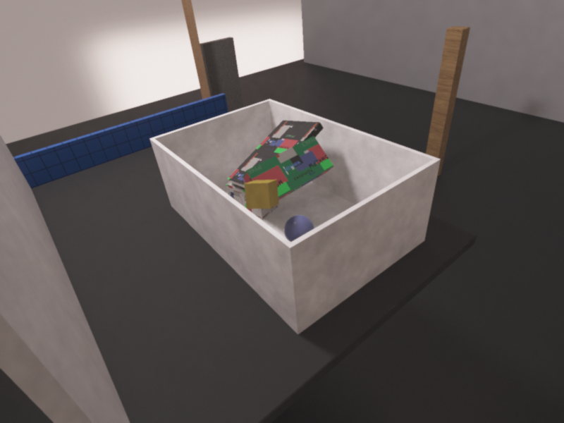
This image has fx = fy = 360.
How much further away from here is the surface at 227,175 than the box near 292,167 in centimeters?
32.4 centimeters

How much further away from here is the ball near 297,227 than the surface at 271,362 in centimeters?
10.9 centimeters

The surface at 167,182: how much farther than the cube near 261,194 in centimeters?
27.0 centimeters

How far from the ball near 297,227 is the surface at 227,175 in centimeters?
48.0 centimeters

what depth is the surface at 309,311 at
[centimeters]
67.0 centimeters

